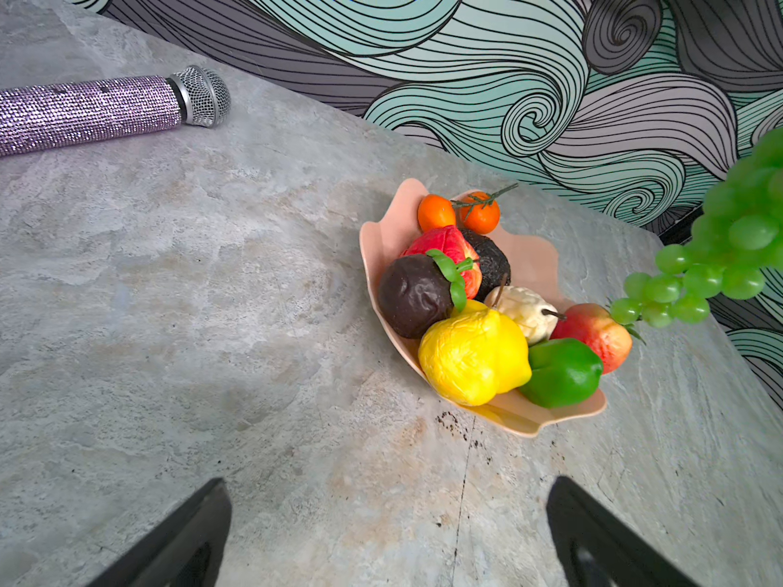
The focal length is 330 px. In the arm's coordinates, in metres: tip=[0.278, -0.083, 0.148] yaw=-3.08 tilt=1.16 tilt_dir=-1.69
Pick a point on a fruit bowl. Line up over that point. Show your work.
Fruit bowl: at (387, 237)
Going straight down, the gripper lands at: (294, 536)
Offset right in the picture ~ 0.042 m
Offset up in the picture ~ 0.216 m
Picture right, in the arm's axes = (cos(yaw), sin(yaw)) = (cos(-3.08), sin(-3.08)) = (-0.998, -0.062)
Picture up, in the arm's axes = (-sin(yaw), cos(yaw)) = (0.062, -0.998)
Move = offset right * picture right + offset up * picture up = 0.042 * (-0.998, -0.062) + 0.216 * (0.062, -0.998) = (-0.029, -0.218) m
Goal = tip + move = (0.278, -0.083) + (-0.029, -0.218) = (0.249, -0.301) m
Length of the move = sqrt((-0.029)**2 + (-0.218)**2) = 0.220 m
Lined up to begin with (within 0.02 m)? 0.220 >= 0.02, so no
